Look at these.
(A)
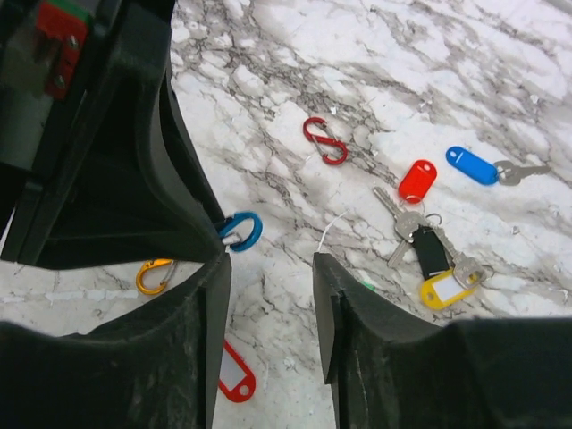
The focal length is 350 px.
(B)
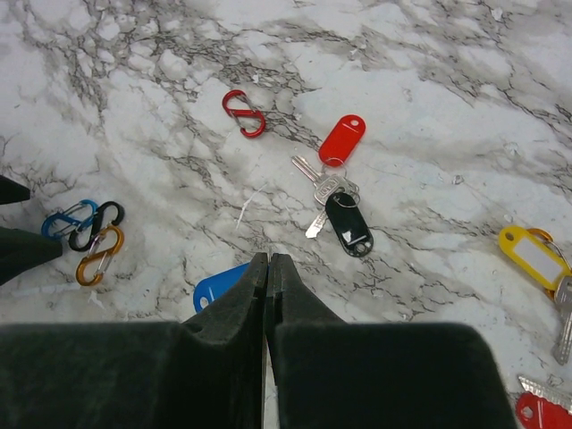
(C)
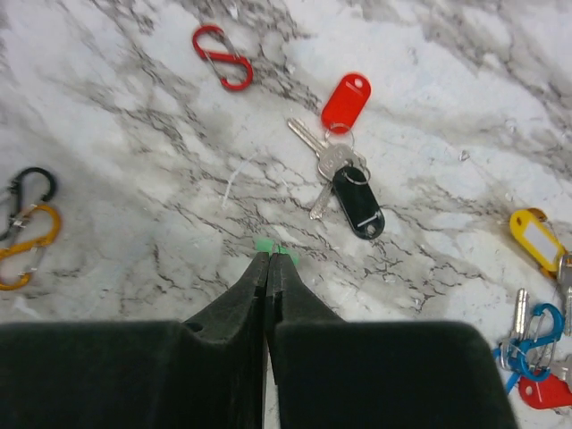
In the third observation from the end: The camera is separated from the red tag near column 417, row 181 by 11.6 inches.
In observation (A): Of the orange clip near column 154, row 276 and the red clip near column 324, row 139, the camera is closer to the orange clip.
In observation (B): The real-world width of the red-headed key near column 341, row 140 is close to 0.9 inches.
